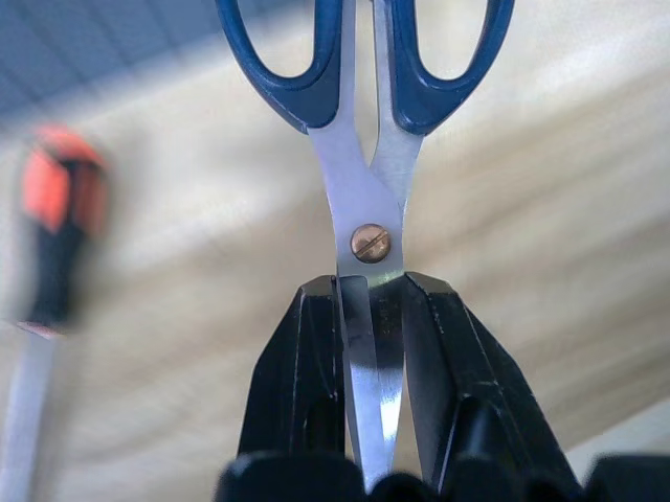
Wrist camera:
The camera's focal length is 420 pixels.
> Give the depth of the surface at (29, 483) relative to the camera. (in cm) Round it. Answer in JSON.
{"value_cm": 17}
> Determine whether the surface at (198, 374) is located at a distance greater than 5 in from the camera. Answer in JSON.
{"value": true}
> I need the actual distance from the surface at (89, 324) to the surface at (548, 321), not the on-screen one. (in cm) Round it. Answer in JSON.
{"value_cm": 20}
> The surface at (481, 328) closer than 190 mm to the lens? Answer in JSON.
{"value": true}
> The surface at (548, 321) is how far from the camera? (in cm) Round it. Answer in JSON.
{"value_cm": 17}
